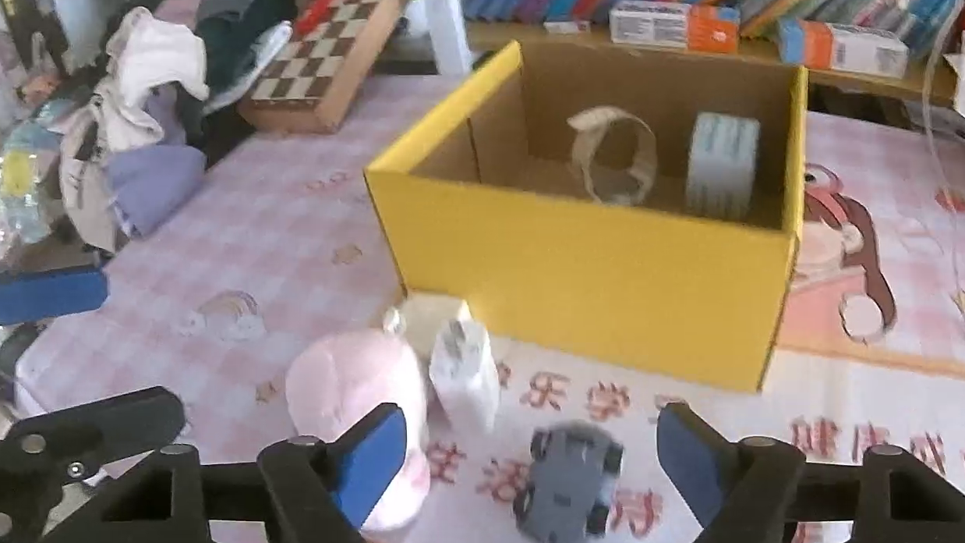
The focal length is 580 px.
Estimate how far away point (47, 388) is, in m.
0.385
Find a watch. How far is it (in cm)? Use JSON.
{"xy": [615, 158], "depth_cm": 49.8}
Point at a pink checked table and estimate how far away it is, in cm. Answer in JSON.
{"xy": [276, 225], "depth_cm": 51.1}
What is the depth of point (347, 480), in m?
0.092
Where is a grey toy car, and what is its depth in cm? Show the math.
Pixel: (570, 486)
Edges: (526, 475), (614, 497)
Apparent span = √((614 − 526)² + (497 − 475)²) = 91 px
Actual span ≈ 4.1 cm
Depth = focal length × actual span / apparent span = 580 × 4.1 / 91 = 26.1 cm
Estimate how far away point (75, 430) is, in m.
0.113
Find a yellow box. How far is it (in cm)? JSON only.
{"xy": [595, 271], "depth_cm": 30.0}
